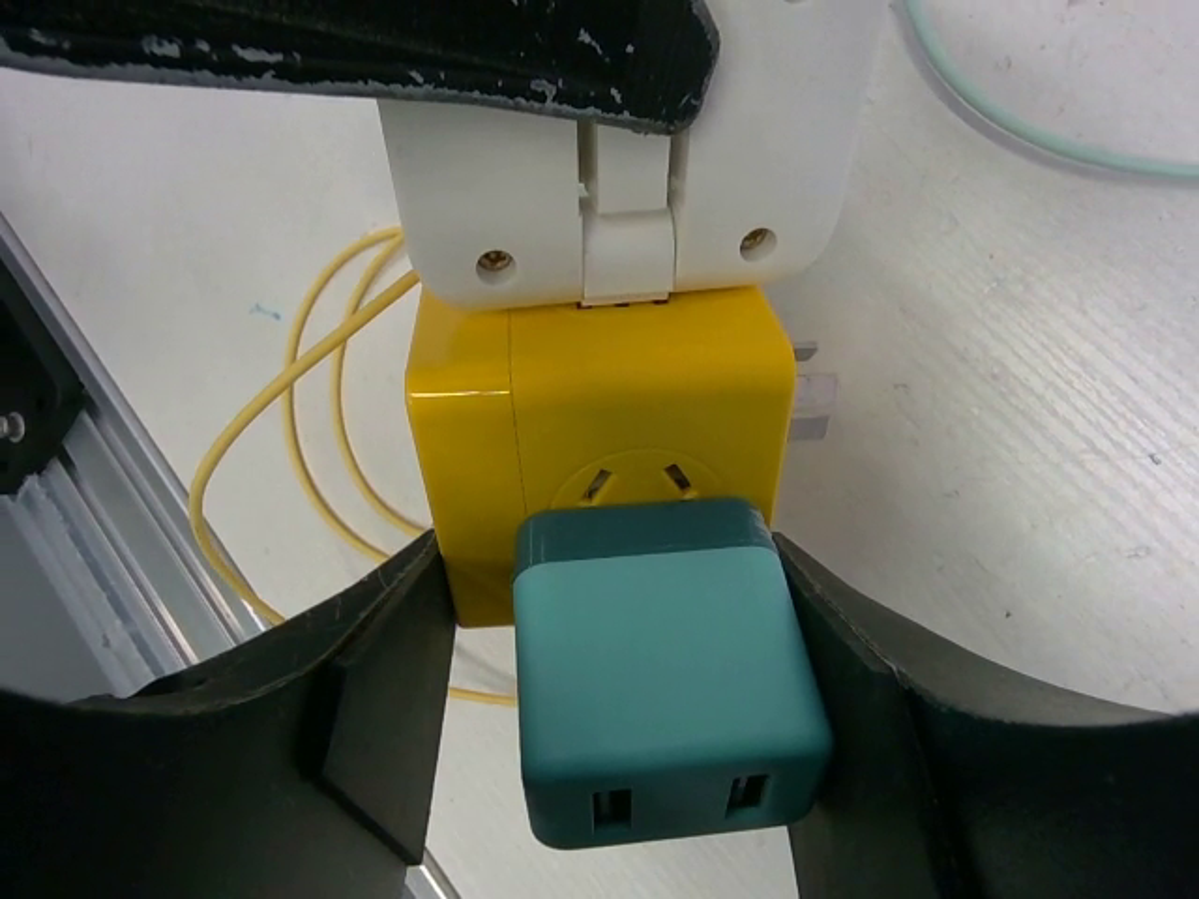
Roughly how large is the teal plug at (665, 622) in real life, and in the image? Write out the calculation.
Actual size ≈ 4.7 cm
Edge pixels: (656, 507), (683, 835)
Size in the image = √((683 - 656)² + (835 - 507)²) = 329 px
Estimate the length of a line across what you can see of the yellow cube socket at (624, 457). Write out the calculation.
Actual size ≈ 5.6 cm
Edge pixels: (421, 460), (782, 455)
Size in the image = √((782 - 421)² + (460 - 455)²) = 361 px
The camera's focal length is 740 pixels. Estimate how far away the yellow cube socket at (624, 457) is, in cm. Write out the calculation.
Depth = focal length · actual size / size in the image = 740 · 5.6 / 361 = 11.5 cm
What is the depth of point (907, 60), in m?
0.182
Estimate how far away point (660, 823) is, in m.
0.100
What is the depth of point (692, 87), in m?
0.087
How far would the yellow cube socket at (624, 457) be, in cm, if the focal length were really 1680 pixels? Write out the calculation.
Depth = focal length · actual size / size in the image = 1680 · 5.6 / 361 = 26.1 cm
